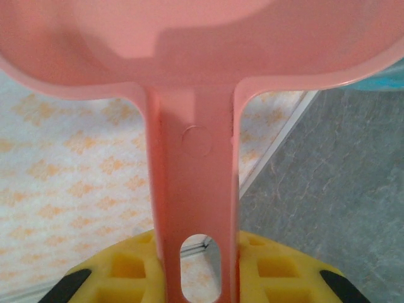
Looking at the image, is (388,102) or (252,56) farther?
(388,102)

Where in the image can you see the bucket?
(393, 71)

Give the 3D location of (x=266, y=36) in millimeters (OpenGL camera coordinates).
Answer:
(25, 46, -100)

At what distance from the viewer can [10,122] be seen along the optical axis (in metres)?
0.371

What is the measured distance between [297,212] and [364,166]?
0.669 ft

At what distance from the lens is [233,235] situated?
69mm

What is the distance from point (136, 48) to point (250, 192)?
698mm

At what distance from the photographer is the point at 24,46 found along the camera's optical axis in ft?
0.273

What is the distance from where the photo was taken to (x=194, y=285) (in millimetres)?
971

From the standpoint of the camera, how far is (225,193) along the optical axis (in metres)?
0.072

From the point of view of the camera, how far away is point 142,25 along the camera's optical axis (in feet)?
0.328

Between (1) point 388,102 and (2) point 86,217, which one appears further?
(2) point 86,217

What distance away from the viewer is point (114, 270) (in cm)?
6.6

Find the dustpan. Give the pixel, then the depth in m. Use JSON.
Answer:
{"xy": [196, 56], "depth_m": 0.101}

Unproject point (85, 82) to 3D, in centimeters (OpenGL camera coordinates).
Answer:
(-4.5, 2.5, -9.3)

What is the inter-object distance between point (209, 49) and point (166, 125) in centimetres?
4.6

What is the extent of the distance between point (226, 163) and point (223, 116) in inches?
0.53

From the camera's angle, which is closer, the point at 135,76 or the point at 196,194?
the point at 196,194

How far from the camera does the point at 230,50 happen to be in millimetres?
101
